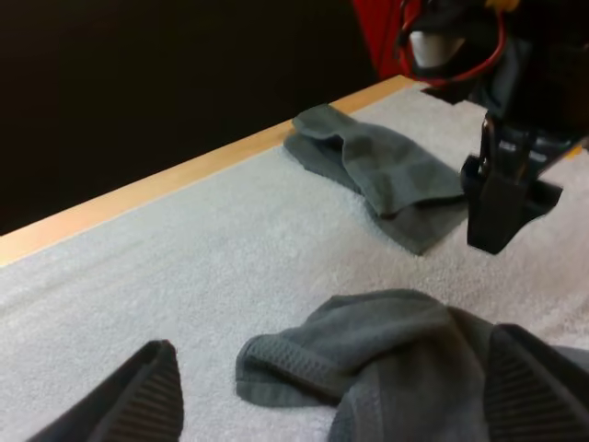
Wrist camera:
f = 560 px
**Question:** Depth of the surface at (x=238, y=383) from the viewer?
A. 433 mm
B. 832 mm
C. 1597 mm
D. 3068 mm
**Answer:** A.

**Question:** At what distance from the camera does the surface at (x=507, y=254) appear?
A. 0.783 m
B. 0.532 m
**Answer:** B.

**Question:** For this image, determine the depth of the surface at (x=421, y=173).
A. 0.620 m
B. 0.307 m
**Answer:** A.

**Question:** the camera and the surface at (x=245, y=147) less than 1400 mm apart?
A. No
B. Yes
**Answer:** B.

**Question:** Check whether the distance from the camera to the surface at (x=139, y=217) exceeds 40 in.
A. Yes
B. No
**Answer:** B.

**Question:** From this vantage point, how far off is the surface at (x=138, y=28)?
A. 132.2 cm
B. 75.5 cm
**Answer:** B.

